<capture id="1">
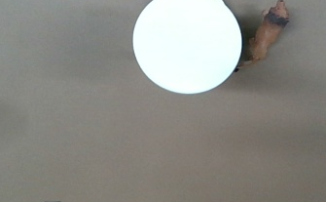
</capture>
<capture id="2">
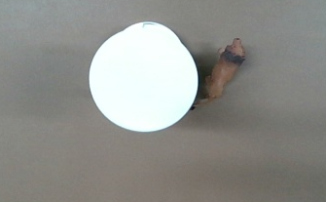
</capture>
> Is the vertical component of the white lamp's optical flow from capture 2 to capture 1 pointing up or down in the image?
up
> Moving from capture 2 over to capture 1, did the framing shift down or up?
down
